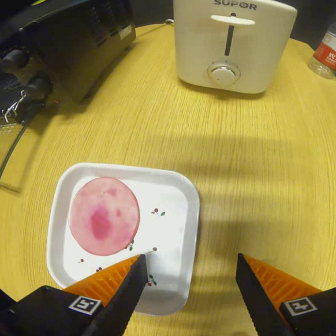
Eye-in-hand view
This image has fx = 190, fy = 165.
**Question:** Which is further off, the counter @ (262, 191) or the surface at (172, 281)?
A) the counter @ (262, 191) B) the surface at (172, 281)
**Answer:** A) the counter @ (262, 191)

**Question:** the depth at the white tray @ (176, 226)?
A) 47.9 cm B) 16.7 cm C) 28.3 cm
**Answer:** B) 16.7 cm

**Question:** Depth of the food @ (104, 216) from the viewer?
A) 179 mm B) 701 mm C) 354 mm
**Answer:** A) 179 mm

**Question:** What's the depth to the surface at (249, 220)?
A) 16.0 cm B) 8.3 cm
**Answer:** A) 16.0 cm

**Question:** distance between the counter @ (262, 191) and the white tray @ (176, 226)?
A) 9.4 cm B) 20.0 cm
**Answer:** A) 9.4 cm

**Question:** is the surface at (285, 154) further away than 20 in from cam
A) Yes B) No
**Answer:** B) No

